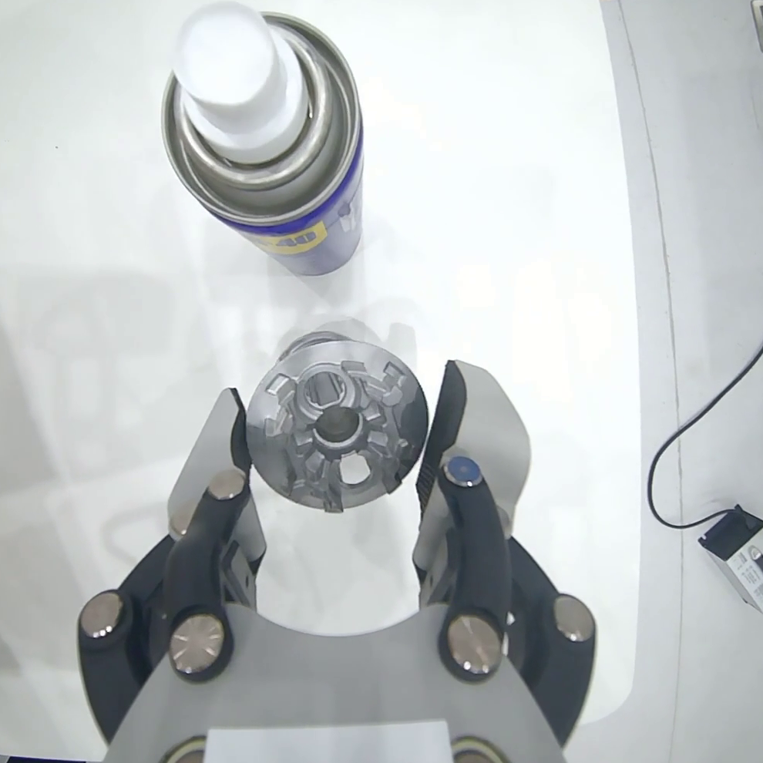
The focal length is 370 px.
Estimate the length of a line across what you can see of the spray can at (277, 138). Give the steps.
True size ≈ 4.2 cm
Edge pixels: (164, 138), (361, 138)
Size in pixels = 361 - 164 = 197 px
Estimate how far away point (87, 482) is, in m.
0.201
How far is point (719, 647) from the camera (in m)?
0.882
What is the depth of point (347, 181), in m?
0.085
